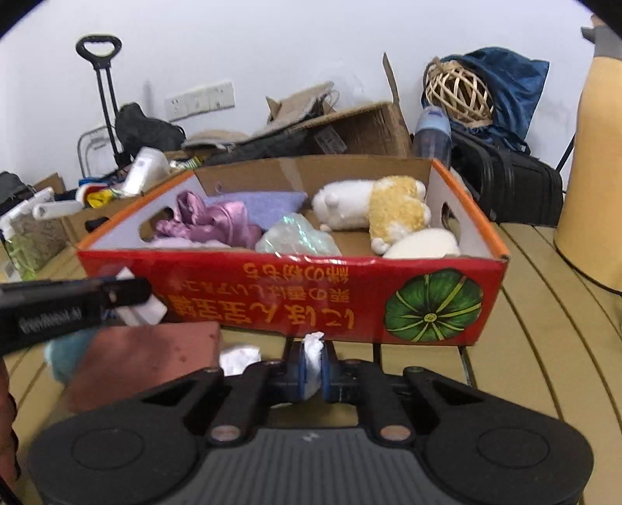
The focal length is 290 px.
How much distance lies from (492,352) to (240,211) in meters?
0.232

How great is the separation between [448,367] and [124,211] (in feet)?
1.057

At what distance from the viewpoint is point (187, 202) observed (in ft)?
0.926

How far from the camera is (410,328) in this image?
0.166 meters

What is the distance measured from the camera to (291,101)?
0.535m

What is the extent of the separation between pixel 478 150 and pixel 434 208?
0.137 meters

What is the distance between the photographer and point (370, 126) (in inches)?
17.36

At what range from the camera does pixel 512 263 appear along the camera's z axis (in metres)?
0.238

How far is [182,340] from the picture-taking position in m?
0.155

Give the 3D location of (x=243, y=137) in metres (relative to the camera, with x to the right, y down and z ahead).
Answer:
(-0.114, -0.239, 0.432)

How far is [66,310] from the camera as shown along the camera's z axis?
0.242ft

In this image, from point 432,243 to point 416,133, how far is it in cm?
36.9

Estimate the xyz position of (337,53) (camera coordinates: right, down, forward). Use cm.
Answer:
(7.1, -64.9, 63.5)

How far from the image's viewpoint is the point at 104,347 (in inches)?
5.92

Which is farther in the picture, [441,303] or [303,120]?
[303,120]

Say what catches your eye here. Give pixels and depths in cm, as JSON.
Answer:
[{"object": "brown block", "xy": [148, 357], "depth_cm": 14.4}, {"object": "purple cloth", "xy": [257, 202], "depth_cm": 32.0}, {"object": "iridescent bag", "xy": [296, 239], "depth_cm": 18.6}, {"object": "crumpled white tissue", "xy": [313, 350], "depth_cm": 13.2}, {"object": "white-and-yellow plush toy", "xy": [377, 210], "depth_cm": 24.8}, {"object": "red cardboard box", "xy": [233, 288], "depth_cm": 17.0}]

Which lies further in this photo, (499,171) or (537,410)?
(499,171)

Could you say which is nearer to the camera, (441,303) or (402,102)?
(441,303)
